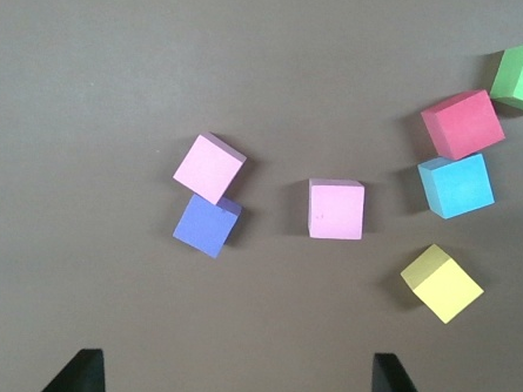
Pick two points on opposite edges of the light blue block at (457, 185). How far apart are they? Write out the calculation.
Physical span: about 6.3 cm
Opposite edges: (450, 160), (465, 212)
Span in the image = sqrt((465 - 450)^2 + (212 - 160)^2) = 54 px
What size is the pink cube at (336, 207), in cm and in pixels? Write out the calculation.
Physical span: about 6.9 cm
Opposite edges: (335, 238), (337, 180)
Span in the image = sqrt((337 - 335)^2 + (238 - 180)^2) = 58 px
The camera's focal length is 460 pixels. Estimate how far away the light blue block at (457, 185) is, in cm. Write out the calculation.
Distance = focal length * physical span / span in the image = 460 * 6.3 / 54 = 53.7 cm
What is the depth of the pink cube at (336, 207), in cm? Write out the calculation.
Distance = focal length * physical span / span in the image = 460 * 6.9 / 58 = 54.7 cm
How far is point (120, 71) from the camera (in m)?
0.568
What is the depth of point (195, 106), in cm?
57.2
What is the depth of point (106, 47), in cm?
56.3
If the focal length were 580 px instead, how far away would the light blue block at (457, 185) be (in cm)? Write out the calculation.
Distance = focal length * physical span / span in the image = 580 * 6.3 / 54 = 67.7 cm
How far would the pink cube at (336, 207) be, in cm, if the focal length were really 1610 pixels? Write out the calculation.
Distance = focal length * physical span / span in the image = 1610 * 6.9 / 58 = 191.5 cm
